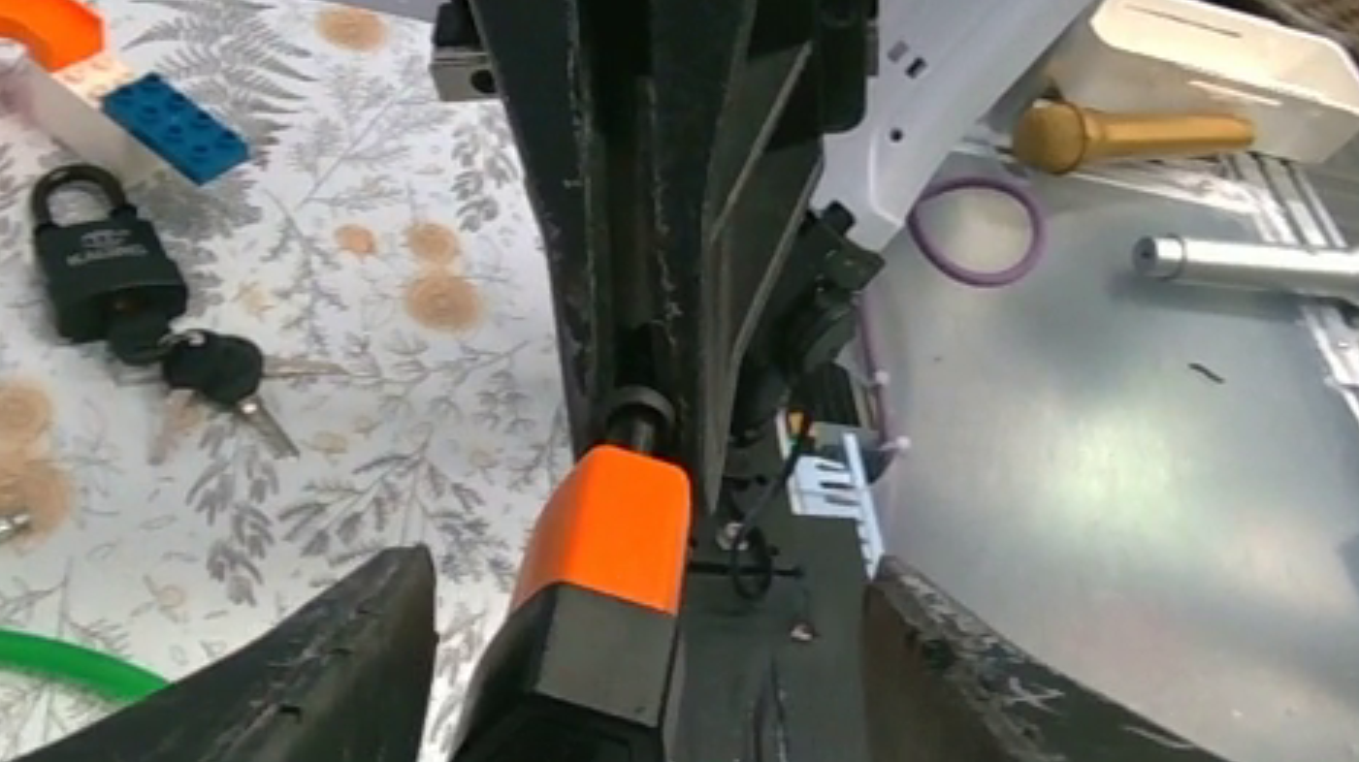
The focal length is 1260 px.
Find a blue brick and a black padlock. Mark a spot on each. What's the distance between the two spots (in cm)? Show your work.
Blue brick: at (149, 106), depth ≈ 58.0 cm
Black padlock: at (114, 286), depth ≈ 53.6 cm
Offset in the image plane ≈ 8.9 cm
Depth offset = 58.0 − 53.6 = 4.4 cm
Straight-line distance = √(offset in the image plane² + depth offset²) = √(8.9² + 4.4²) = 9.9 cm
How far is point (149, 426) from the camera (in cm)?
53.3
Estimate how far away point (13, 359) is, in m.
0.532
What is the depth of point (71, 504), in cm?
49.9
